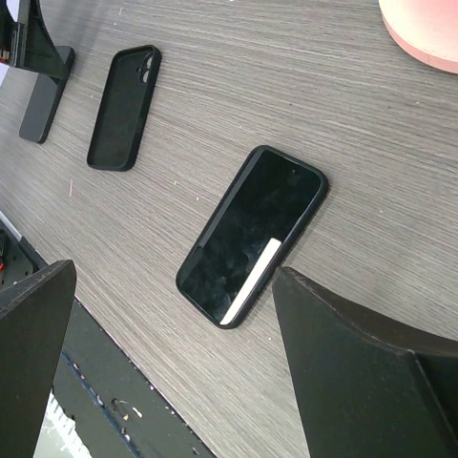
Must the jaws be moved left so they line up with the matte black phone case @ (x=127, y=94)?
=> yes
